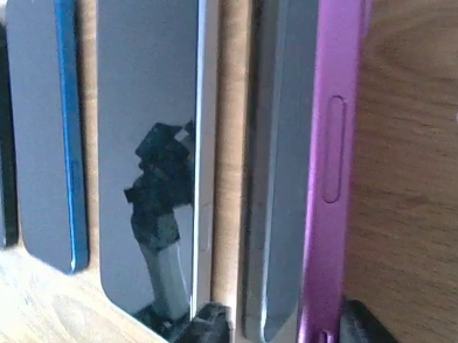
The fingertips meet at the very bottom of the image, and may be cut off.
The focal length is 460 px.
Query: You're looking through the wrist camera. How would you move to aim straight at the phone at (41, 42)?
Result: 11.9 centimeters left, then 2.9 centimeters up.
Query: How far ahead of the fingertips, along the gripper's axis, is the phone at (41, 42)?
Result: 15.8 centimeters.
